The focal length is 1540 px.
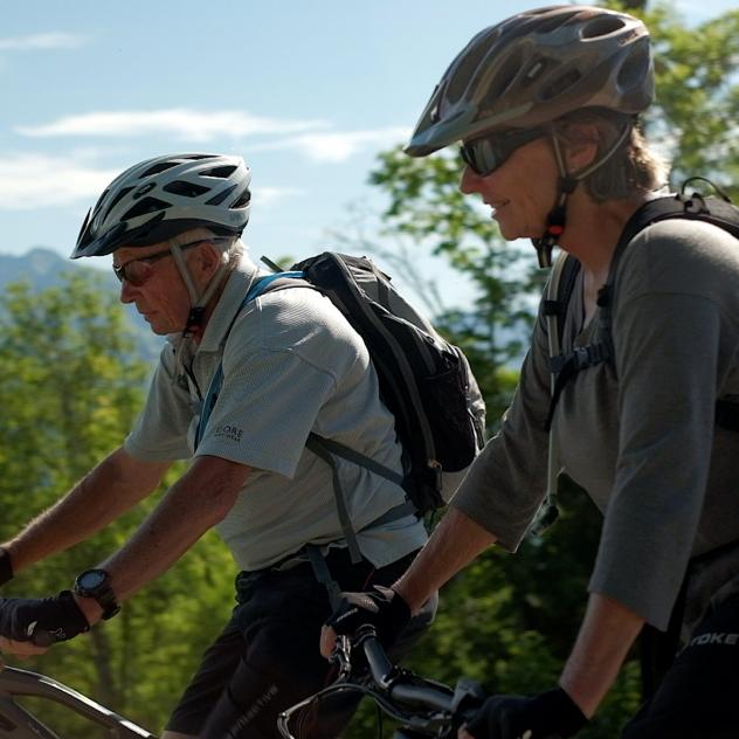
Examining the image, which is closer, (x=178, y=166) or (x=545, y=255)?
(x=545, y=255)

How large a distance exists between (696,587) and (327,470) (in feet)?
4.53

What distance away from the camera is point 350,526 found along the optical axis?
3.80m

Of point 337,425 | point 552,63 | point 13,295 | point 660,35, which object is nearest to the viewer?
point 552,63

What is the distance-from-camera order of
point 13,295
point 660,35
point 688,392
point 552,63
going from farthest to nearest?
point 13,295 → point 660,35 → point 552,63 → point 688,392

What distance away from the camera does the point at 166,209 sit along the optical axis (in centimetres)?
392

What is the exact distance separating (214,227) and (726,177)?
30.3 ft

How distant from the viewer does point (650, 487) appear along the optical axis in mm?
2381

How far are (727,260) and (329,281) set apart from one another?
1704mm

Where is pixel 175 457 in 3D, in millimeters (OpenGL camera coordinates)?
(-565, -258, -4484)

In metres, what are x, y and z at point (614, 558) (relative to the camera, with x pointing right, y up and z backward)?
(0.38, -0.29, -2.38)

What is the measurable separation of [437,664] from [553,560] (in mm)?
1484

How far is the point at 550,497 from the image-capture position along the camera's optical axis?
300 centimetres

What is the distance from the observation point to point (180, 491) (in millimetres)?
3598

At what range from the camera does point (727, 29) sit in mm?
13383

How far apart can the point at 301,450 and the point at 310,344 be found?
266mm

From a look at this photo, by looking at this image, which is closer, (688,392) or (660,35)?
(688,392)

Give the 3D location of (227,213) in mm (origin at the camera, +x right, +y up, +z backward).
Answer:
(-372, 408, -4020)

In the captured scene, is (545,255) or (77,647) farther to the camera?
(77,647)

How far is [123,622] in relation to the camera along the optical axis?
13.5 meters

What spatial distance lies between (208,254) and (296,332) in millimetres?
412

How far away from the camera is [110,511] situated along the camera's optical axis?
14.8 ft

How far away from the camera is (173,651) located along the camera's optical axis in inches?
500
